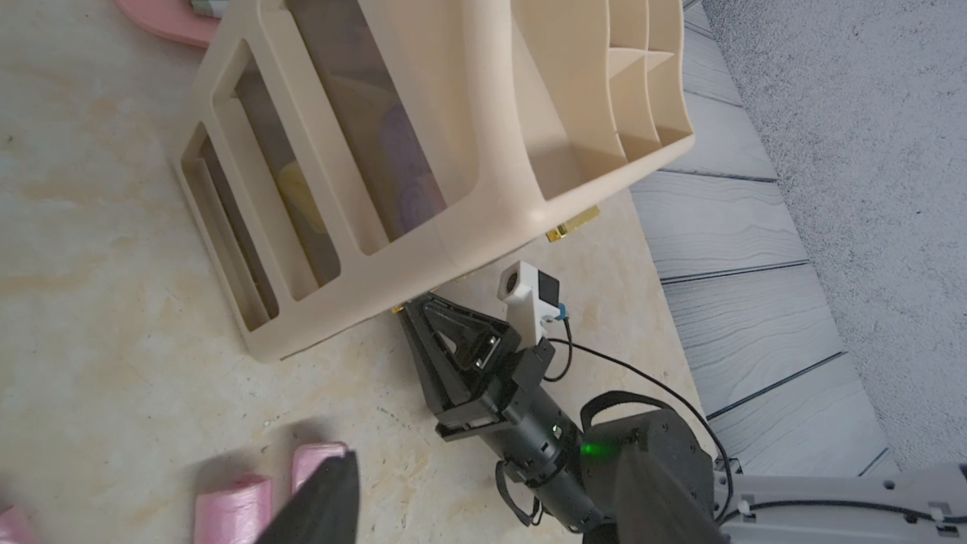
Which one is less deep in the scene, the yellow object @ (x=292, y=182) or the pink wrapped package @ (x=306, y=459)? yellow object
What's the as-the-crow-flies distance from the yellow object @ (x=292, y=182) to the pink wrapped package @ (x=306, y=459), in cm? 16.6
